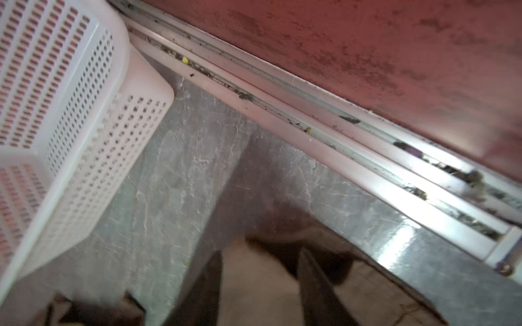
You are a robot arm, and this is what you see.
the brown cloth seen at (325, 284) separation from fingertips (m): 0.04
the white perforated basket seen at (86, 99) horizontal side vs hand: left
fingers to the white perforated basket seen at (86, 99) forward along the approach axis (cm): 26
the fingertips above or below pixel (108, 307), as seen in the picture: above
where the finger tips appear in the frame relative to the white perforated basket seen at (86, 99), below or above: below
